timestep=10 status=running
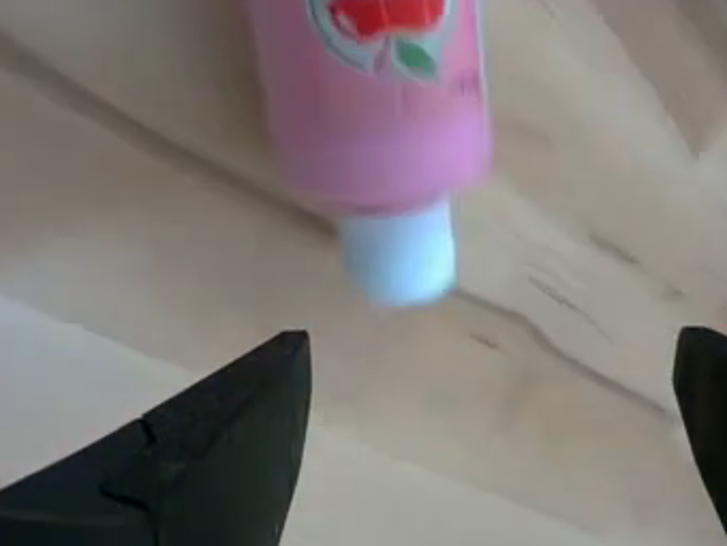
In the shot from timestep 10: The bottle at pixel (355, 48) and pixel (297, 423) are 0.07 m apart.
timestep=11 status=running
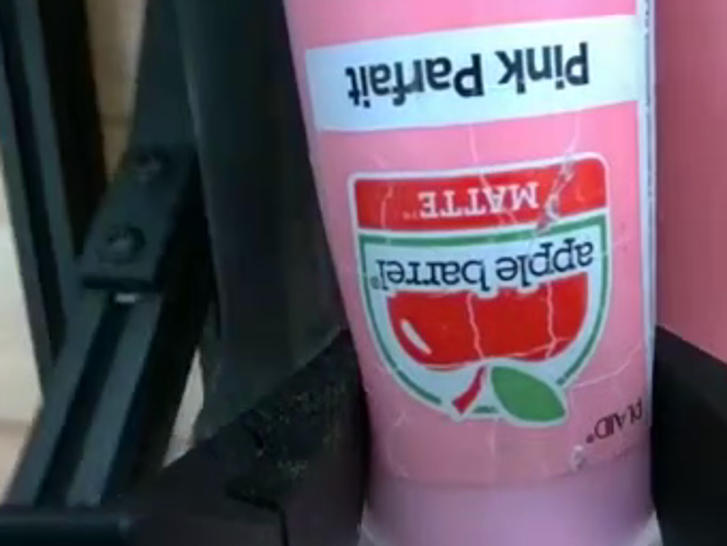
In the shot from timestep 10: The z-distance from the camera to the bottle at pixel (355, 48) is 0.13 m.
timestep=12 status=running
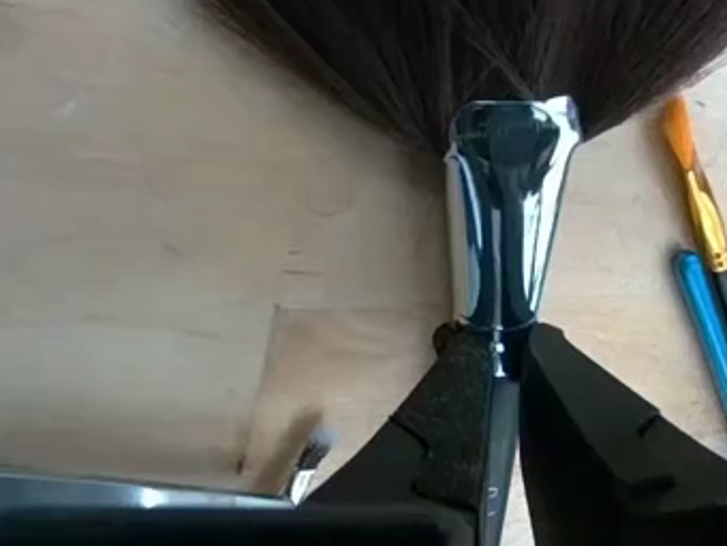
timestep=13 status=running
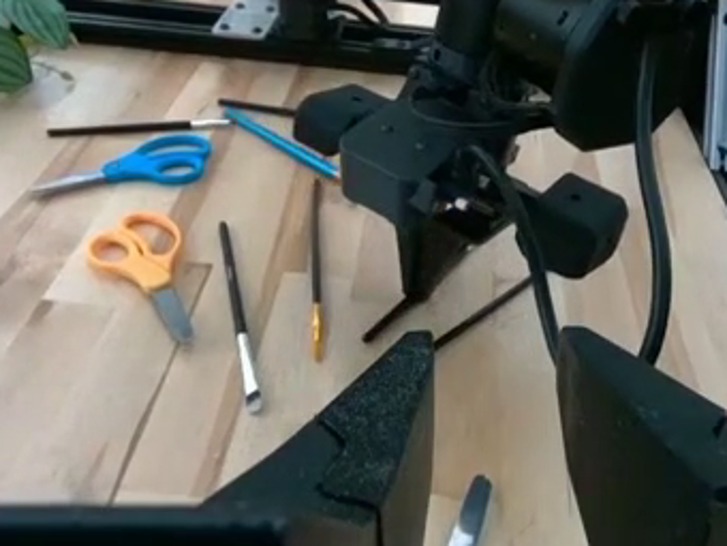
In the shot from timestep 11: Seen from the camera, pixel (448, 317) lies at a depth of 0.08 m.
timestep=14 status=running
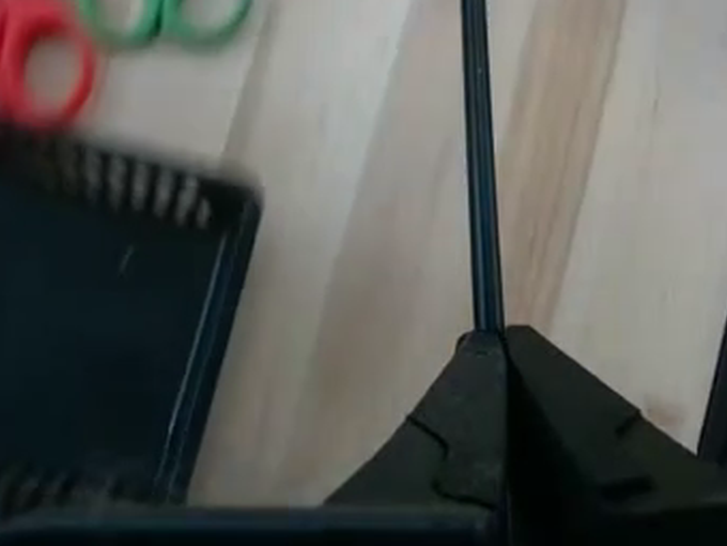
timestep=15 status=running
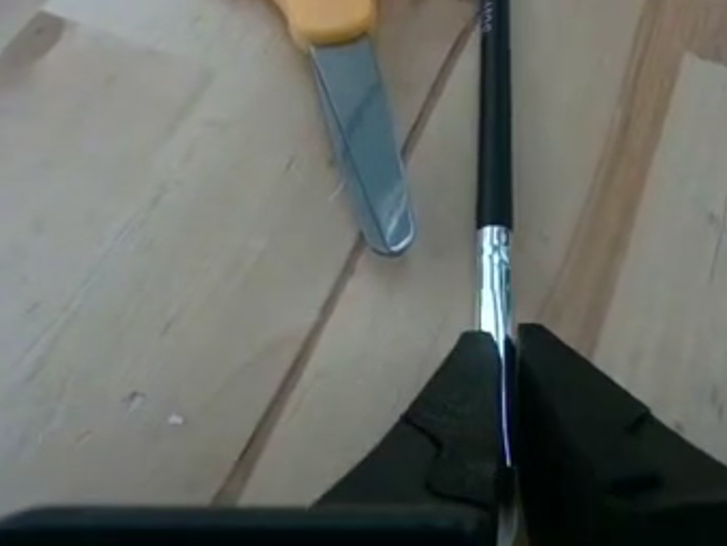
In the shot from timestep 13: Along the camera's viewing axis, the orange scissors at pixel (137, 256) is 0.44 m out.
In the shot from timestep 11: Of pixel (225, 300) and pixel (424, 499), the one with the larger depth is pixel (225, 300).
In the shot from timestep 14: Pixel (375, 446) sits 0.24 m from the camera.
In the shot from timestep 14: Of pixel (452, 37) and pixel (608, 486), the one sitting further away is pixel (452, 37).
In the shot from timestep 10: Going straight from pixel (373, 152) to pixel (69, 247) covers 0.08 m.
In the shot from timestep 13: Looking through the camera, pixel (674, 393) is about 0.08 m away.
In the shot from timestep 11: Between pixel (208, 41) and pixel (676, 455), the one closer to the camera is pixel (676, 455).
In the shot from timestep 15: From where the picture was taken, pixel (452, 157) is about 0.13 m away.
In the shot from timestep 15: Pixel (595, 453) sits 0.07 m from the camera.
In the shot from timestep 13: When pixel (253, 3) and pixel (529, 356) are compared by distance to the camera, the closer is pixel (529, 356).
